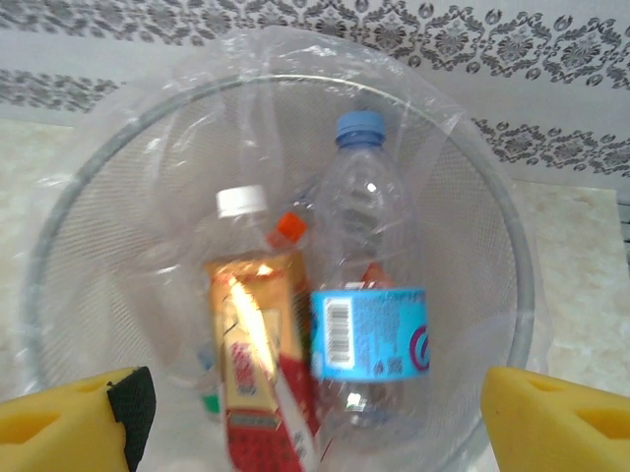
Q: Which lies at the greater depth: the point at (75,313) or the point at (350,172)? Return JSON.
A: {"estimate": "point at (350,172)"}
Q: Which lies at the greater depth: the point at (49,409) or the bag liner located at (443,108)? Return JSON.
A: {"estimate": "bag liner located at (443,108)"}
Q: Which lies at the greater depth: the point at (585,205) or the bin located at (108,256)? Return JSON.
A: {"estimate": "point at (585,205)"}
